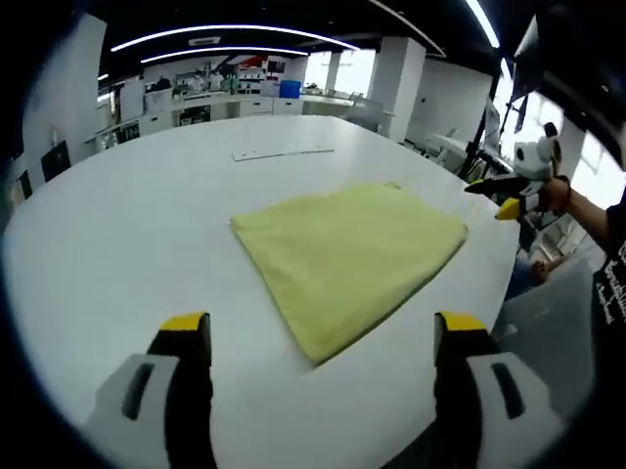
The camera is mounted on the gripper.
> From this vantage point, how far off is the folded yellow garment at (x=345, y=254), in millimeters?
It's 264 millimeters away.
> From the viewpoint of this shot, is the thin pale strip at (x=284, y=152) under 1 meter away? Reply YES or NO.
YES.
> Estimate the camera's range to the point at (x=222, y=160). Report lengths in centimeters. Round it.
45 centimeters.
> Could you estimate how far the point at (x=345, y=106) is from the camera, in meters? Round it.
2.67 meters or so.
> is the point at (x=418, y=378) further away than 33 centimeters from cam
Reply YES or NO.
NO.
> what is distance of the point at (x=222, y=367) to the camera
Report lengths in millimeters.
It's 136 millimeters away.
